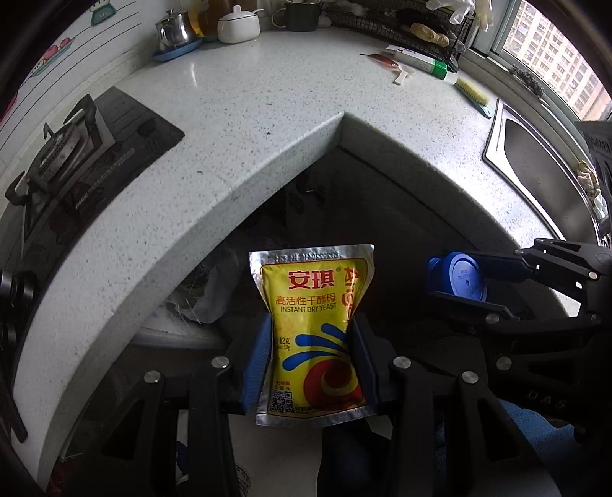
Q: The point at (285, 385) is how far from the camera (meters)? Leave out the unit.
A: 0.099
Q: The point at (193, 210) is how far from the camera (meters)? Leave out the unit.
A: 0.158
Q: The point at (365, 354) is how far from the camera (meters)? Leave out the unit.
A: 0.084
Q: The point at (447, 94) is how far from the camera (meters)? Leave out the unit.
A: 0.273
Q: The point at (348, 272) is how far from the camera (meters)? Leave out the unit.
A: 0.119
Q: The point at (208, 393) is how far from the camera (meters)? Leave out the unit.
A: 0.057
